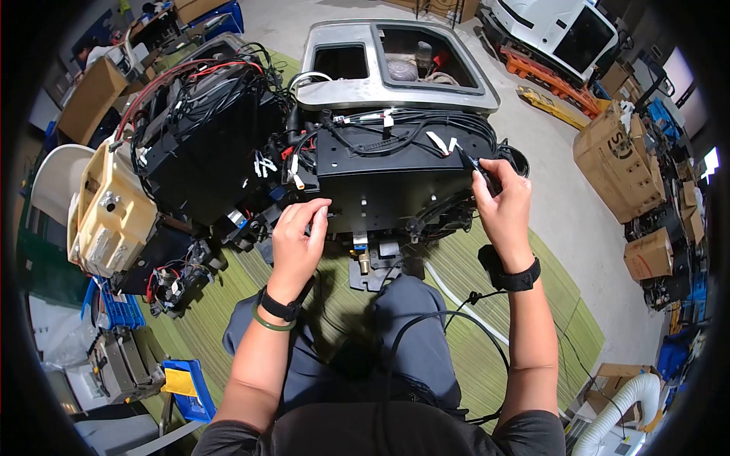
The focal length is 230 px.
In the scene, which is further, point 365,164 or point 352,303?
point 352,303

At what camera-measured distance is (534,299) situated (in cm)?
23.2

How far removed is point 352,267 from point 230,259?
1.792ft

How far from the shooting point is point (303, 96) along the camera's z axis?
0.339m

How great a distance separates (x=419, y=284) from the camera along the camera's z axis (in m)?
0.443

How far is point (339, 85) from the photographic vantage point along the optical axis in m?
0.350

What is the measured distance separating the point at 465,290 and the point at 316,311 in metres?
0.600

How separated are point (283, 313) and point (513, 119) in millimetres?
1441

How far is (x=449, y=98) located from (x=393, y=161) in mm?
188

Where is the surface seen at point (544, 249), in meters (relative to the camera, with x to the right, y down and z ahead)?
(0.845, 0.116, 0.905)

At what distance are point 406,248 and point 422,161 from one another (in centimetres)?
55.1

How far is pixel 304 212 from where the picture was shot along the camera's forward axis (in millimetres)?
281

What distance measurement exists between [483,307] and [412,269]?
0.370 meters

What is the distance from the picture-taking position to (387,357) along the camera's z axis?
0.394 m

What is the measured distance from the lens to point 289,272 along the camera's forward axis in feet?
0.908

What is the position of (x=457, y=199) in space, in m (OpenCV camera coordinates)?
(0.145, -0.045, 0.370)

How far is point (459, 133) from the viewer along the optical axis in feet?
1.078

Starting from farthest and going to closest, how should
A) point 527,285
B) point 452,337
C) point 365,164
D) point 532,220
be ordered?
1. point 532,220
2. point 452,337
3. point 365,164
4. point 527,285

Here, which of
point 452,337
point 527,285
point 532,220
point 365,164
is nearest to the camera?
point 527,285

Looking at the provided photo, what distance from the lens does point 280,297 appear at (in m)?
0.279

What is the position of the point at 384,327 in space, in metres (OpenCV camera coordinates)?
(0.026, 0.194, 0.419)

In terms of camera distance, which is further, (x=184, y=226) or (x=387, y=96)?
(x=184, y=226)

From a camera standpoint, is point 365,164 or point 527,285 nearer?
point 527,285
